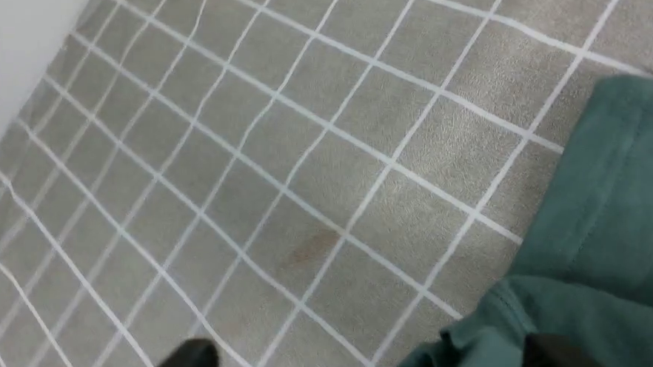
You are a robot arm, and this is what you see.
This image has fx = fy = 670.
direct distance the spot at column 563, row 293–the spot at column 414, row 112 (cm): 12
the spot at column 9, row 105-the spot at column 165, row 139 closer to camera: spot at column 165, row 139
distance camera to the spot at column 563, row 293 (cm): 22
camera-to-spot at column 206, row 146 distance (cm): 38
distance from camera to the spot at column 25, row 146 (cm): 50
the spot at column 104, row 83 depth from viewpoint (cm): 47
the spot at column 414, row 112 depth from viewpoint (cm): 31
